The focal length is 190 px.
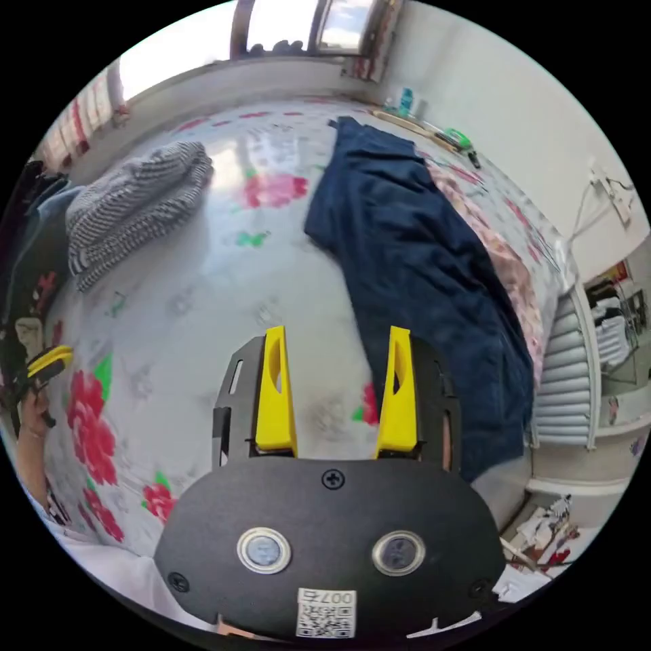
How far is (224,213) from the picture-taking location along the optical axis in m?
0.268

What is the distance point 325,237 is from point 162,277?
25.9cm

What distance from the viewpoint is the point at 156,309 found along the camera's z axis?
0.681 ft

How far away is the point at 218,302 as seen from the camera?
8.76 inches

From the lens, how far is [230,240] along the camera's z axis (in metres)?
0.253

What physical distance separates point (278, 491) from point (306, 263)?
25.5 cm

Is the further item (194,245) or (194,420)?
(194,245)

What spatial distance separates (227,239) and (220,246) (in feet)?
0.054

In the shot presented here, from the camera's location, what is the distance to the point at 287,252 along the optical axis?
10.07 inches

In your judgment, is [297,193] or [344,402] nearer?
[344,402]

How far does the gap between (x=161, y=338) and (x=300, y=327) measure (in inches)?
7.56

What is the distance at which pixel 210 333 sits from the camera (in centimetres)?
21.0

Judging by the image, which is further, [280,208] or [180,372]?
[280,208]

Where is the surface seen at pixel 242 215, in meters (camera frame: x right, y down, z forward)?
(-0.146, -0.202, 0.270)

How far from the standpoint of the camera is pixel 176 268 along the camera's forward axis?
0.229 metres

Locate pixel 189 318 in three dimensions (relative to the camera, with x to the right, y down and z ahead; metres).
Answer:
(-0.181, -0.020, 0.211)

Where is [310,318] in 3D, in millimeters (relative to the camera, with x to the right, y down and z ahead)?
(-21, -19, 231)

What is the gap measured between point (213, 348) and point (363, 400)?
188 millimetres

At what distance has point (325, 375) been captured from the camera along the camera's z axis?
0.696 ft

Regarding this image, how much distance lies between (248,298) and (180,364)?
0.121 m

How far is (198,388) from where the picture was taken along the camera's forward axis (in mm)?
189
